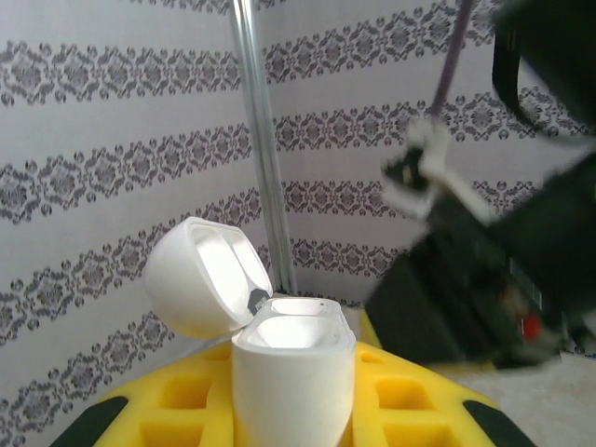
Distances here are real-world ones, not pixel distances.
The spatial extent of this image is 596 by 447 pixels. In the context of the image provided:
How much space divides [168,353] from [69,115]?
40.5 cm

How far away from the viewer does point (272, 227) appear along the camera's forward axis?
2.722 feet

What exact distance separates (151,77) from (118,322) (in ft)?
1.26

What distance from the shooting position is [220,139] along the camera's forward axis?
70.0 centimetres

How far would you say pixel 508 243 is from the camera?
15.9 centimetres

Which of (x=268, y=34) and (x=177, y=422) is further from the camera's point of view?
(x=268, y=34)

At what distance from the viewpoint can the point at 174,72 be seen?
0.61 m

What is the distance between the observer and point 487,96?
1.753 feet

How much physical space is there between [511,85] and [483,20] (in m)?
0.45

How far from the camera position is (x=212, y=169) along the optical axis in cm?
69.3

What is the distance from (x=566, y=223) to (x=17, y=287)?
54.3 centimetres

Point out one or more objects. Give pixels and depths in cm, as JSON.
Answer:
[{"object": "white charging case", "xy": [293, 382], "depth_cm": 5.3}]

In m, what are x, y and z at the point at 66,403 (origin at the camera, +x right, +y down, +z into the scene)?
(-0.310, 0.244, 0.498)

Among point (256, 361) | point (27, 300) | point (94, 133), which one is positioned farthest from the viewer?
point (94, 133)

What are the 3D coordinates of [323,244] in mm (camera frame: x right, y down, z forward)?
(69, 39, 796)

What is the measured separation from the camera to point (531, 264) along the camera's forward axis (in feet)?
0.49

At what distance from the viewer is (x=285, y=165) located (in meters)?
0.78

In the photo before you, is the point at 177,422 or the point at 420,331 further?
the point at 420,331
